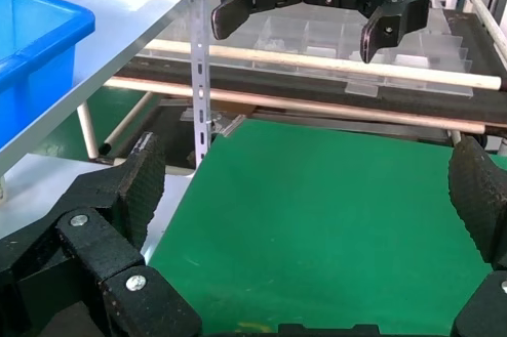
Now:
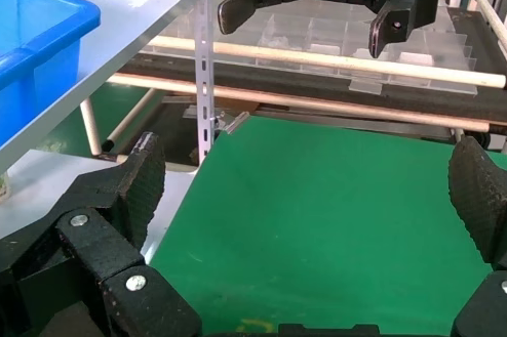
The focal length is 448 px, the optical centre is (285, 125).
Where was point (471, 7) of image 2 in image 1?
[467, 9]
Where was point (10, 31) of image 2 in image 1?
[6, 37]
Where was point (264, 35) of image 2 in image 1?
[260, 38]
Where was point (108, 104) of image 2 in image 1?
[105, 108]
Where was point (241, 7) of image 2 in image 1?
[235, 13]
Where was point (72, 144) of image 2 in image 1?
[69, 148]
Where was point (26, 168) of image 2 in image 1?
[22, 173]
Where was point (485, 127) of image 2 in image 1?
[481, 129]
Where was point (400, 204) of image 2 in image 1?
[396, 206]
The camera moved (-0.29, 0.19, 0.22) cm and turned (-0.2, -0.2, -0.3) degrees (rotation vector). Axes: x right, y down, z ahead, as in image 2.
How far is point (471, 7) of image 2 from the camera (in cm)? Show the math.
Match in image 1: (467, 9)
Lens distortion: small
With the camera's turn undone = (467, 9) rotated by (0.2, 0.2, 0.3) degrees = (470, 8)
Shift in x = 470 − 471 = -1 px, too small to triangulate
Estimated depth ≈ 124.4 cm
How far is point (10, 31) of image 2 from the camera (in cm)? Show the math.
Match in image 1: (6, 37)
Lens distortion: small
With the camera's turn undone = (6, 37) rotated by (0.2, 0.2, 0.3) degrees = (8, 34)
Shift in y = 34 − 31 = 3 px, too small to triangulate
Estimated depth ≈ 34.3 cm
